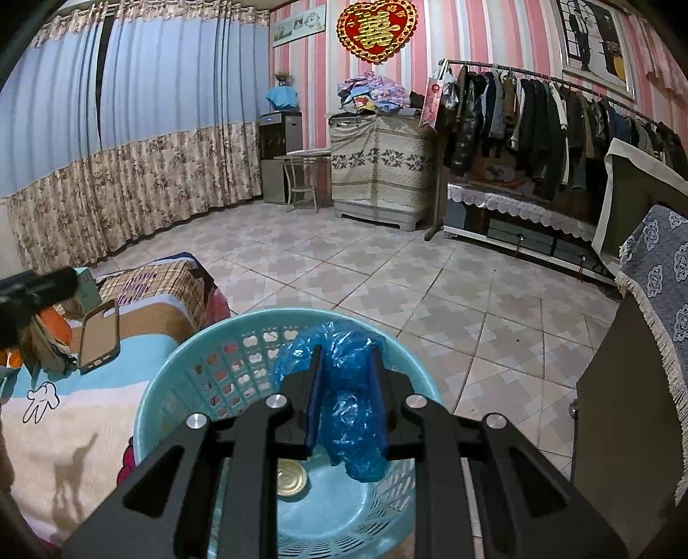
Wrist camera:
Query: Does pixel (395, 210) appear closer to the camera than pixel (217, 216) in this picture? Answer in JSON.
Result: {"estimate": true}
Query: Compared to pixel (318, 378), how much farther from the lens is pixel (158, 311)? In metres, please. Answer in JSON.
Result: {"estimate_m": 0.2}
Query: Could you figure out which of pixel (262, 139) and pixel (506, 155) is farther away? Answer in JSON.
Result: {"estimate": "pixel (262, 139)"}
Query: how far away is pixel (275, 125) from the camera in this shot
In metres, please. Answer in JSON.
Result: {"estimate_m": 2.4}
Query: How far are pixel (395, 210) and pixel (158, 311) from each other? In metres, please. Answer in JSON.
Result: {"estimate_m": 1.8}
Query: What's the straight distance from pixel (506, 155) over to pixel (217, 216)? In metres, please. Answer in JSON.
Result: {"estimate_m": 2.7}
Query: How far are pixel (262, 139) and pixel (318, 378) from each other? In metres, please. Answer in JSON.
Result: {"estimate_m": 3.0}
